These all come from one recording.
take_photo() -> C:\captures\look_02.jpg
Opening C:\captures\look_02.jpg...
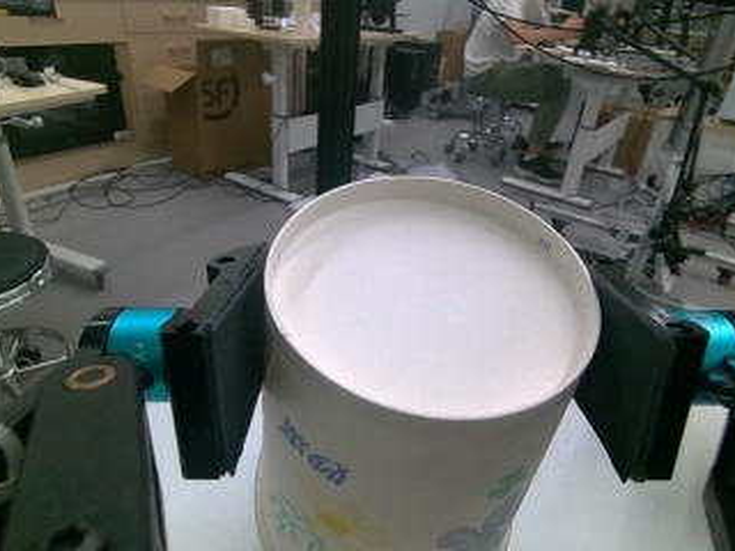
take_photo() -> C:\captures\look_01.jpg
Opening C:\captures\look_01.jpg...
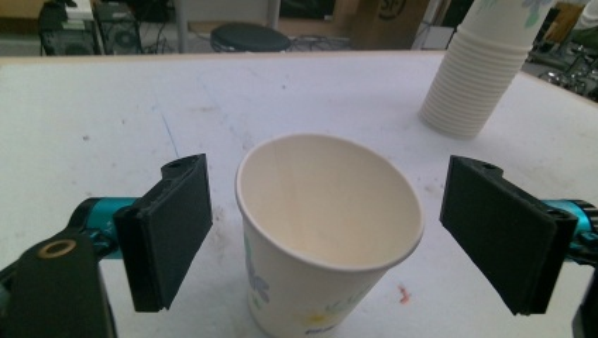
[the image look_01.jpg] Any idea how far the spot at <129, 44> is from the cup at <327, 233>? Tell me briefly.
About 5.3 feet apart.
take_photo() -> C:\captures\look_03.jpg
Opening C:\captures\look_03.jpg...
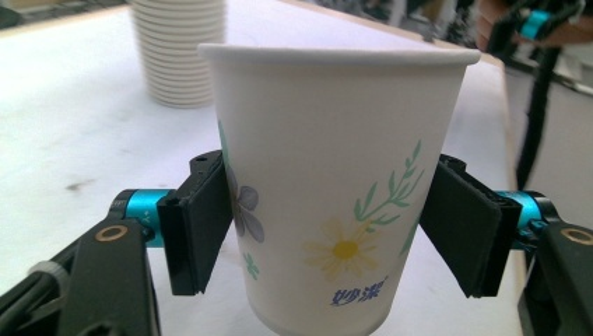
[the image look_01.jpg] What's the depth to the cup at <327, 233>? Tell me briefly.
I'd say 0.5 feet.
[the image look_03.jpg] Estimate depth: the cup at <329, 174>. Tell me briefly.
Approximately 0.2 feet.
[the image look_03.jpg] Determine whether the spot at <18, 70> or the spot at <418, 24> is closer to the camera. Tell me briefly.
The spot at <18, 70> is nearer the lens.
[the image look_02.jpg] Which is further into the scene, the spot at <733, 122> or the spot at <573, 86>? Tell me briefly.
The spot at <733, 122> is more distant.
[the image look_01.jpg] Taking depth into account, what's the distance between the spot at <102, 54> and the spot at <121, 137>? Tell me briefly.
The distance is about 4.4 feet.
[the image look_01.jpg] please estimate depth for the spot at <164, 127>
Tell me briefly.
It's 0.9 feet away.
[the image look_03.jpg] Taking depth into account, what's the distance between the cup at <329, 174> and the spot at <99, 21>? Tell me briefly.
That's roughly 1.5 feet.
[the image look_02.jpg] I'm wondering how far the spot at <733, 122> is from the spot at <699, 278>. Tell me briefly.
Roughly 11.4 feet in a straight line.
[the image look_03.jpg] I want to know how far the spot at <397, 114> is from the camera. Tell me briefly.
Close to 0.2 feet.
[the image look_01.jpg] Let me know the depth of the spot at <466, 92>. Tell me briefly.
Its depth is about 1.0 feet.
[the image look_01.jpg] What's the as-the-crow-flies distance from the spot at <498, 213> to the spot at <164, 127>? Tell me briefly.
Somewhere around 0.8 feet.
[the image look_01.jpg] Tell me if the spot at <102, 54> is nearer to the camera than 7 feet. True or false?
True
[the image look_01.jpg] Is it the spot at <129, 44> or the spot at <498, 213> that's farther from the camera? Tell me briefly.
It's the spot at <129, 44>.
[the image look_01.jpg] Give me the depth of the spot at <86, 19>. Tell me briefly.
It's about 3.9 feet away.
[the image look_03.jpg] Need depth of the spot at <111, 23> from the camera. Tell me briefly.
Estimated at 1.3 feet.
